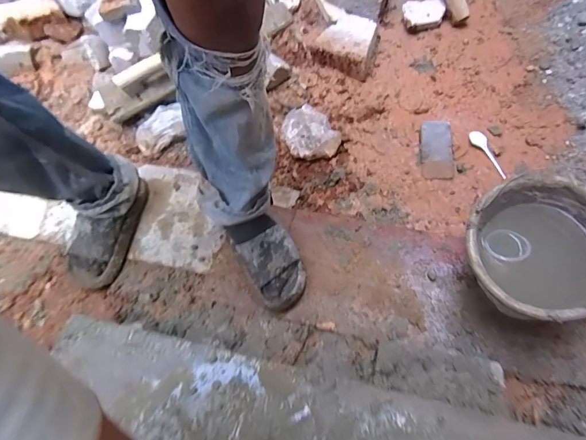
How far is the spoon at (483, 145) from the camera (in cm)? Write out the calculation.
Edge pixels: (468, 134), (506, 177)
Real span parallel to the image plane: about 14.4 cm
Span in pixels = sqrt((506 - 468)^2 + (177 - 134)^2) = 57 px
Focal length: about 360 px
Distance from the camera = focal length * real span / span in pixels = 360 * 14.4 / 57 = 90.9 cm
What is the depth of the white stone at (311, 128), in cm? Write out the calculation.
Edge pixels: (281, 135), (341, 135)
Real span parallel to the image plane: about 15.6 cm
Span in pixels = 341 - 281 = 60 px
Distance from the camera = focal length * real span / span in pixels = 360 * 15.6 / 60 = 93.6 cm
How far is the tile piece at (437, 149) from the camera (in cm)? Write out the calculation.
Edge pixels: (437, 120), (437, 179)
Real span parallel to the image plane: about 14.7 cm
Span in pixels = 179 - 120 = 59 px
Distance from the camera = focal length * real span / span in pixels = 360 * 14.7 / 59 = 89.7 cm
